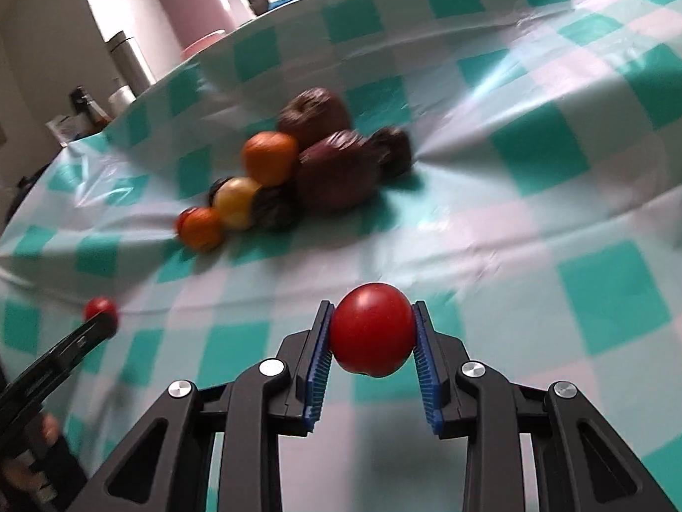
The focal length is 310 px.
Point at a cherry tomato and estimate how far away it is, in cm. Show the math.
Location: (372, 326)
Edges: (329, 330), (415, 330)
Size in pixels = 415 - 329 = 86 px
Physical size ≈ 3.0 cm
Distance = focal length · physical size / size in pixels = 310 · 3.0 / 86 = 10.8 cm
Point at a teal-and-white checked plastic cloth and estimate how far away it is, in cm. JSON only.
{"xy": [576, 223], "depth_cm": 15.6}
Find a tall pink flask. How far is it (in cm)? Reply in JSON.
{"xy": [209, 16], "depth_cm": 41.3}
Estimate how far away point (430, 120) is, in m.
0.25
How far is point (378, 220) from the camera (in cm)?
21.6
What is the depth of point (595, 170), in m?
0.16
